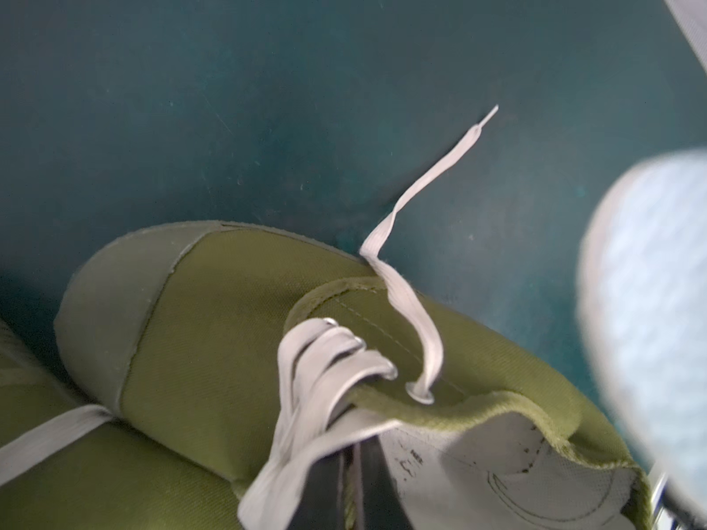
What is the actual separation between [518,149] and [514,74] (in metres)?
0.054

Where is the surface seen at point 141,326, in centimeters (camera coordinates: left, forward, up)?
(8.8, 12.1, -2.4)

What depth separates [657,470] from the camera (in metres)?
0.276

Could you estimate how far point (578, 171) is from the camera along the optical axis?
246 millimetres

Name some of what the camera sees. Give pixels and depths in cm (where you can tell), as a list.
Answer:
- shoe (246, 322)
- insole (678, 322): 28.8 cm

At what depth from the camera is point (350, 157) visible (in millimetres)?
185

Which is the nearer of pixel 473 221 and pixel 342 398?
pixel 342 398

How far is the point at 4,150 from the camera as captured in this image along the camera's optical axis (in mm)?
133

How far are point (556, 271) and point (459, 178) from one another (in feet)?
0.359

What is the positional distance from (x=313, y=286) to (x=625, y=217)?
11.48 inches

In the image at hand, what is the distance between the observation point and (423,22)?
201 mm

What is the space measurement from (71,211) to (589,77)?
1.230ft

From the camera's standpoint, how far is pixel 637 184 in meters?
0.270

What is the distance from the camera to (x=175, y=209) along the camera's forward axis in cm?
15.6

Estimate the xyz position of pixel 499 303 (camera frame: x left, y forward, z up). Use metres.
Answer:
(-0.106, 0.221, -0.026)

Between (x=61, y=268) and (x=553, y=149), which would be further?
(x=553, y=149)

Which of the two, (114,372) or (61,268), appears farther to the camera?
(61,268)

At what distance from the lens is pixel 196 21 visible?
0.158 m
